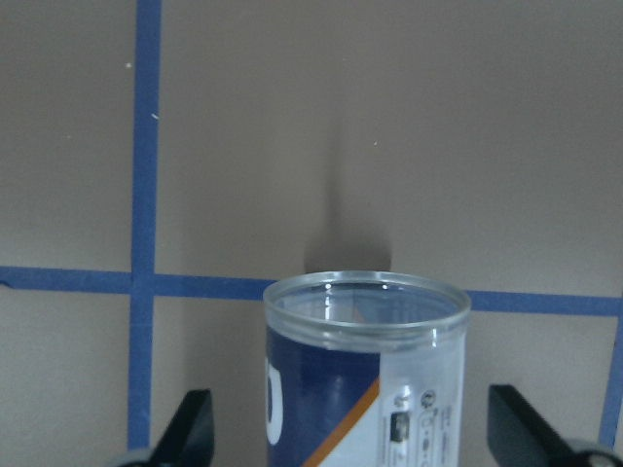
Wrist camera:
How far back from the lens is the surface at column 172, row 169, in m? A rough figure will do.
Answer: 0.19m.
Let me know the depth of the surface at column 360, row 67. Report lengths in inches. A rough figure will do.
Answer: 8in.
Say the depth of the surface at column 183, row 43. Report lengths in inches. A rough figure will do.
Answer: 7in.
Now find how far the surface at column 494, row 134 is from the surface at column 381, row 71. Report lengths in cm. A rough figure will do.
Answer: 6cm.
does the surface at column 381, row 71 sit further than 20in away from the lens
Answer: No.
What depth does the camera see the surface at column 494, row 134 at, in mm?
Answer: 203mm.
